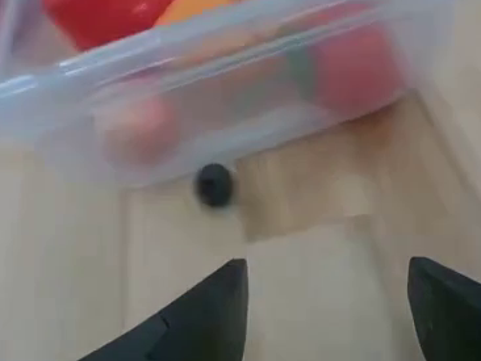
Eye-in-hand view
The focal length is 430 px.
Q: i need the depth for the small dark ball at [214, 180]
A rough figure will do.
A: 16 cm
